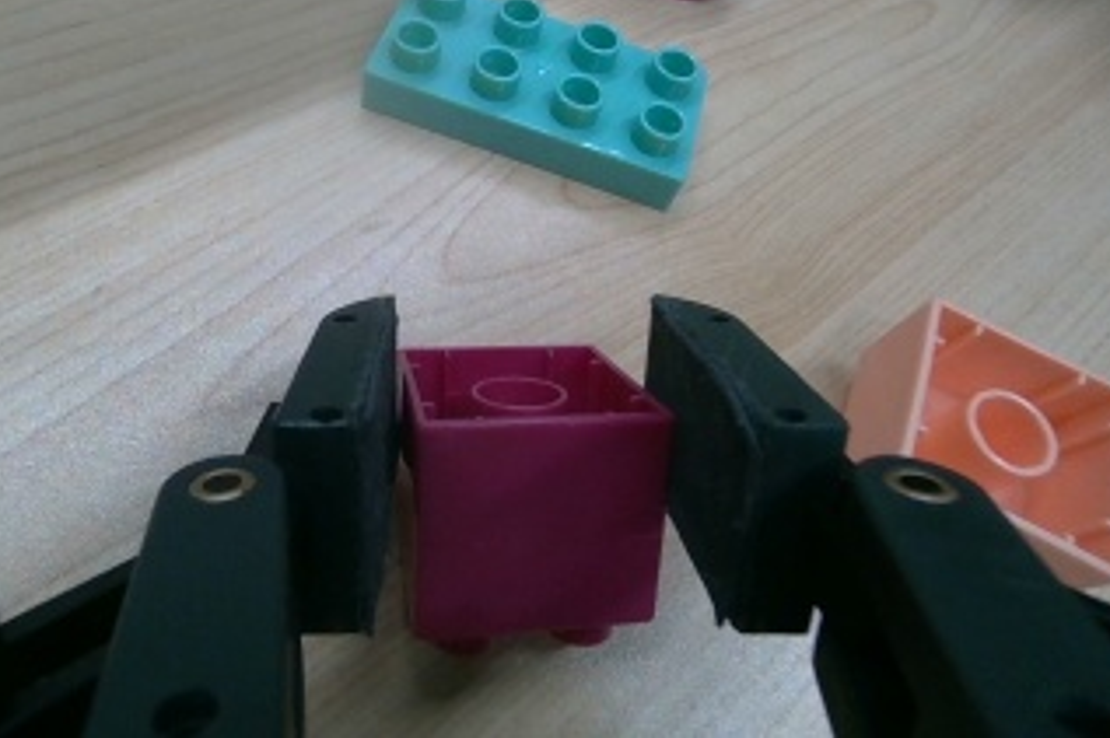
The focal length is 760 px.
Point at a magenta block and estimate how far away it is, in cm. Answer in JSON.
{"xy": [530, 484], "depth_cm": 8.1}
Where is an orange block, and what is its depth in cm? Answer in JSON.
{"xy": [1010, 424], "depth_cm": 11.1}
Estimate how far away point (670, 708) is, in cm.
10.5
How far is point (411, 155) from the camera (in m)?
0.145
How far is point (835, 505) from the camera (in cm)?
6.8
